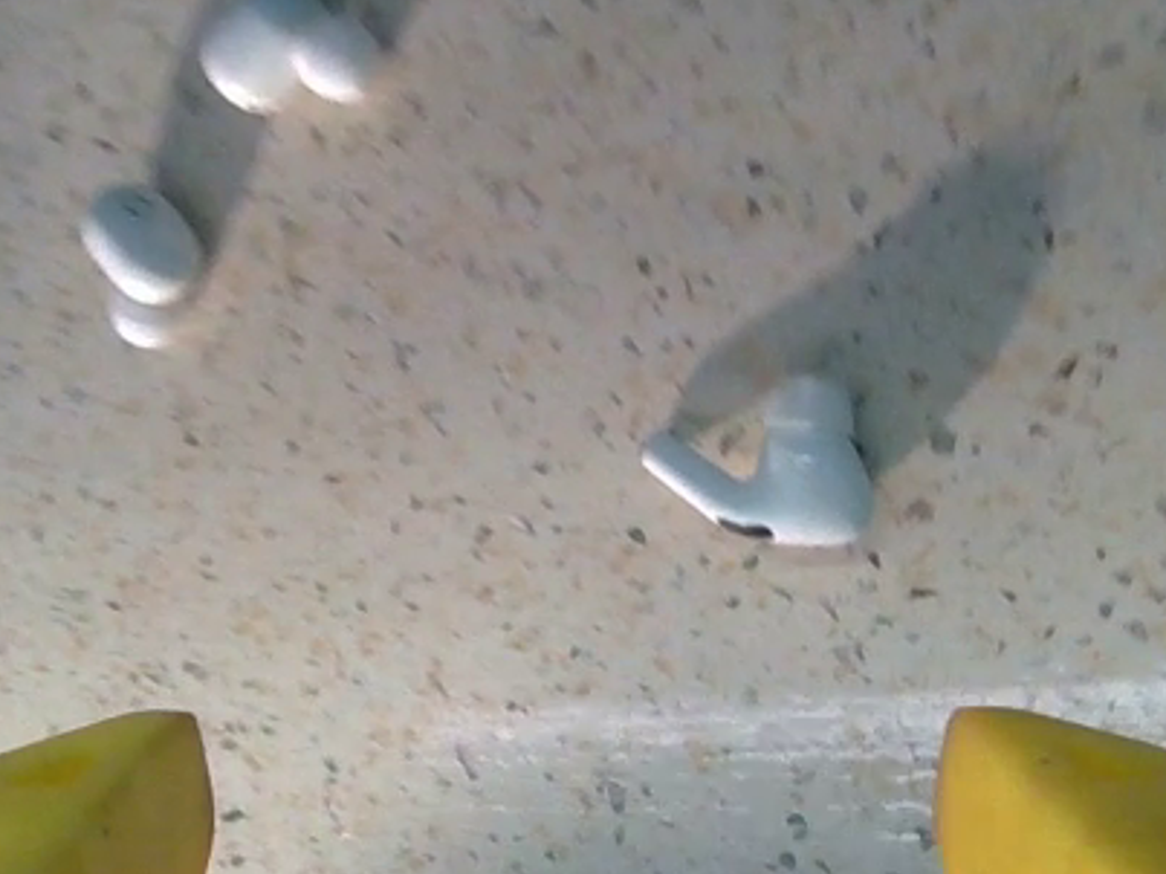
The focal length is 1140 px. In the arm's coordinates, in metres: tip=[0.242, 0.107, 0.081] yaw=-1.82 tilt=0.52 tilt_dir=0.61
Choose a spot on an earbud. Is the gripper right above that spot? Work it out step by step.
Earbud: at (802, 496)
Where the gripper would land: (751, 558)
Error right in the image ≈ 0.006 m
Error up in the image ≈ 0.009 m
Image right, in the arm's axes = (cos(yaw), sin(yaw)) = (cos(-1.82), sin(-1.82)) = (-0.247, -0.969)
Image up, in the arm's axes = (-sin(yaw), cos(yaw)) = (0.969, -0.247)
Move = error right × image right + error up × image up = 0.006 × (-0.247, -0.969) + 0.009 × (0.969, -0.247) = (0.007, -0.008) m
Target = tip + move = (0.242, 0.107) + (0.007, -0.008) = (0.249, 0.099) m
Distance to move = √(0.007² + (-0.008)²) = 0.011 m
Lined up (within 0.02 m)? 0.011 < 0.02, so yes
